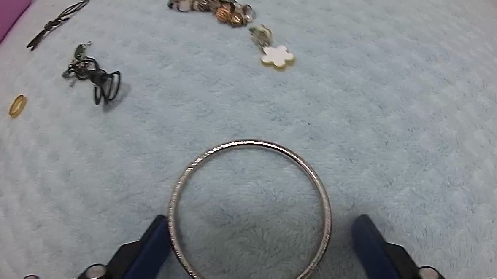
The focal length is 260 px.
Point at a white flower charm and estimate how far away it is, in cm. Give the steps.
Location: (278, 54)
Opposite edges: (263, 52), (294, 60)
Size in pixels = √((294 - 263)² + (60 - 52)²) = 32 px
True size ≈ 1.9 cm
Depth = focal length · true size / size in pixels = 260 · 1.9 / 32 = 15.4 cm
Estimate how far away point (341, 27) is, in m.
0.17
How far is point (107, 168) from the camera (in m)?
0.12
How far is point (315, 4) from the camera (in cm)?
17.9
